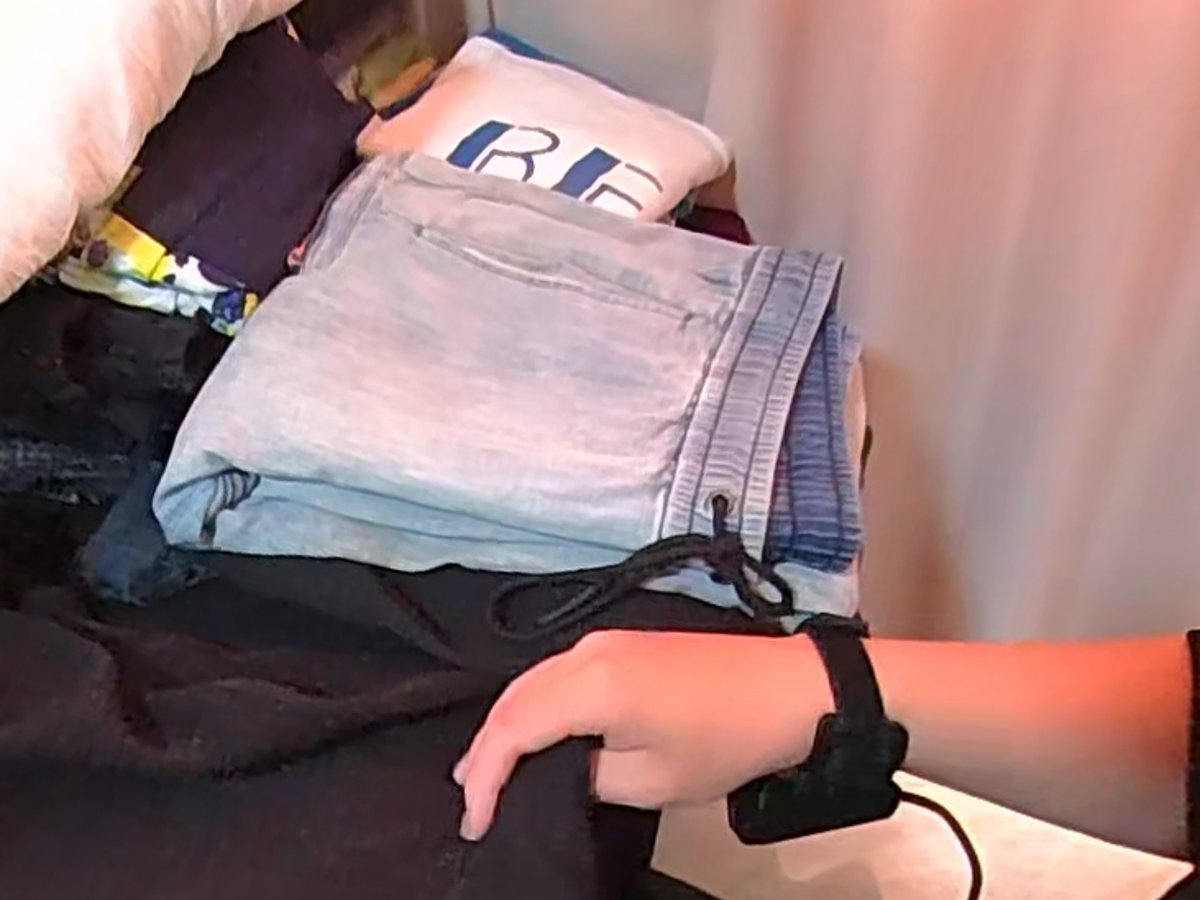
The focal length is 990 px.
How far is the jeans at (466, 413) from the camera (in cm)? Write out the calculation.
Opposite edges: (185, 413), (859, 485)
True span ≈ 37.0 cm
Span in pixels = sqrt((859 - 185)^2 + (485 - 413)^2) = 678 px
Distance = focal length * true span / span in pixels = 990 * 37.0 / 678 = 54.0 cm
